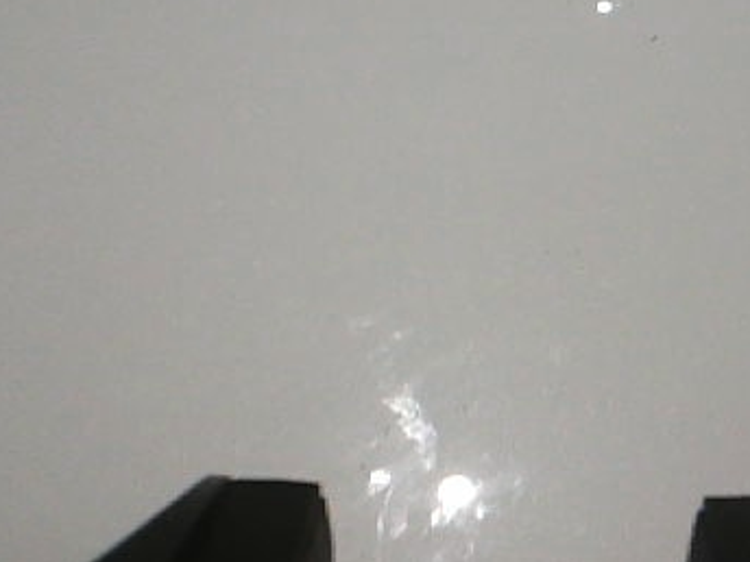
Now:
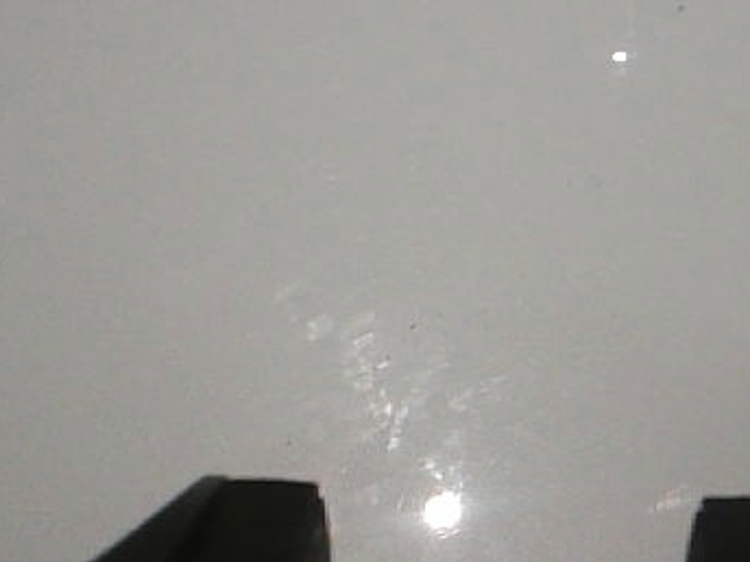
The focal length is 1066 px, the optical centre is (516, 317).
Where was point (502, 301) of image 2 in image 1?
[482, 399]
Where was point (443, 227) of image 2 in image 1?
[414, 314]
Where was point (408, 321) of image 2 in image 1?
[382, 429]
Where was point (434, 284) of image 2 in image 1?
[408, 383]
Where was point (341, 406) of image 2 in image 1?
hidden
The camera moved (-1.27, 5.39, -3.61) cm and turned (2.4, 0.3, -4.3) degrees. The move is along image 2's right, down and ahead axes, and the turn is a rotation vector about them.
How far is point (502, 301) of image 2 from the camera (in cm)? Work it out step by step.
Match in image 1: (482, 399)
Lens distortion: small
With the camera's turn undone = (482, 399) rotated by (-2.4, -0.3, 4.3) degrees = (469, 441)
Parallax in y = 441 - 301 = 140 px
Pixels from centre = 441 - 317 = 124 px
Depth = (focal length · move down - pixels from centre · move ahead) / parallax = (1066 · 5.39 - 124 · (-3.61)) / 140 = (5745.74 - (-447.64)) / 140 = 6193.38 / 140 = 44.2 cm
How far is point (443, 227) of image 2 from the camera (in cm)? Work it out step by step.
Match in image 1: (414, 314)
Lens distortion: small
With the camera's turn undone = (414, 314) rotated by (-2.4, -0.3, 4.3) degrees = (407, 351)
Parallax in y = 351 - 227 = 124 px
Pixels from centre = 351 - 317 = 34 px
Depth = (focal length · move down - pixels from centre · move ahead) / parallax = (1066 · 5.39 - 34 · (-3.61)) / 124 = (5745.74 - (-122.74)) / 124 = 5868.48 / 124 = 47.3 cm
